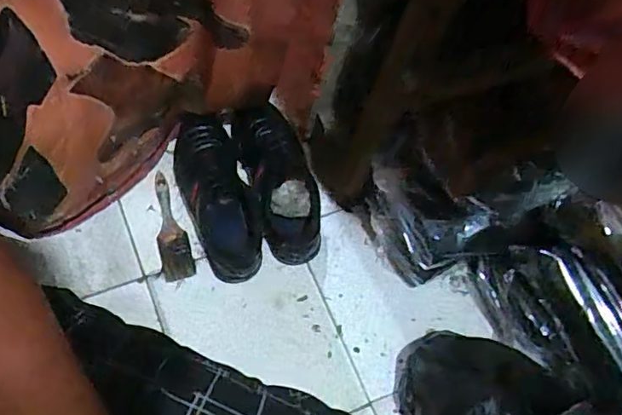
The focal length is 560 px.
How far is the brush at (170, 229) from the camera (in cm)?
90.6
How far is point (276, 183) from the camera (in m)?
0.847
